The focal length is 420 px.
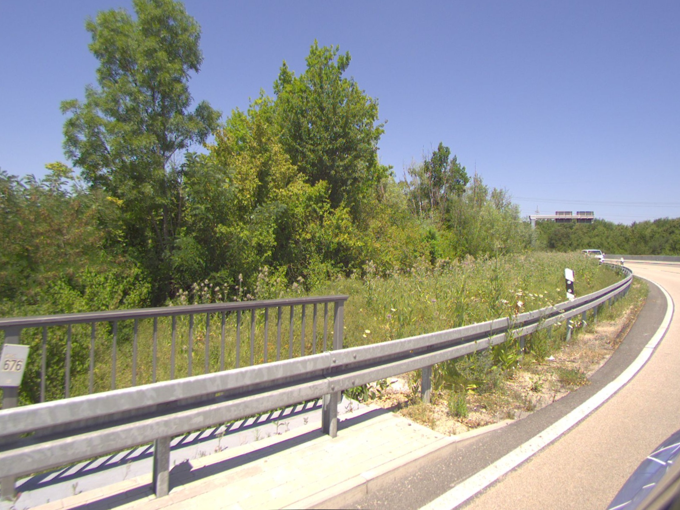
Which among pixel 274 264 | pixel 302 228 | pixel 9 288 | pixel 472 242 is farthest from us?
pixel 472 242

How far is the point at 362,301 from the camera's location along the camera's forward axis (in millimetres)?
10113

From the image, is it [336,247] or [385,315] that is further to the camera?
[336,247]

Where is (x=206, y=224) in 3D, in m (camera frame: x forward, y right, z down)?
(10.71, -3.43, -0.76)

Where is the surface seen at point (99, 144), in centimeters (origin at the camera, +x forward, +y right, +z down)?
(913, -534, -237)

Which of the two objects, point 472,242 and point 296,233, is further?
point 472,242

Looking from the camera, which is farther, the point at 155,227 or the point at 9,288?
the point at 155,227

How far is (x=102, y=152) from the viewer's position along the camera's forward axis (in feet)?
30.3

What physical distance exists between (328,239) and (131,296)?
7186mm

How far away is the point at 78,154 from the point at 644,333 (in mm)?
12447

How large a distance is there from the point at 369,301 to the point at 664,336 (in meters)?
5.73

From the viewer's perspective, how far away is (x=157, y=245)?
11.6m

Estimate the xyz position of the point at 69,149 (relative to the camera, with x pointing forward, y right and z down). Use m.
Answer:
(9.20, -6.07, -2.27)

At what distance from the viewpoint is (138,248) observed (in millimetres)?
12383

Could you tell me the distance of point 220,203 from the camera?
10.9 metres

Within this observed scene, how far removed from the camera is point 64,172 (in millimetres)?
11243

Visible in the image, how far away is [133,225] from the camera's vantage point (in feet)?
39.6

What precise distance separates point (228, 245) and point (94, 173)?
4.16 meters

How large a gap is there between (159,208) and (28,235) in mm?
3443

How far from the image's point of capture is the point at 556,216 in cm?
7607

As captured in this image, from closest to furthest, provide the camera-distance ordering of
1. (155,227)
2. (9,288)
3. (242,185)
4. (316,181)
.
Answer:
1. (9,288)
2. (155,227)
3. (242,185)
4. (316,181)

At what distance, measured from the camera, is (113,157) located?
33.4 feet

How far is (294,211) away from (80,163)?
8.36m
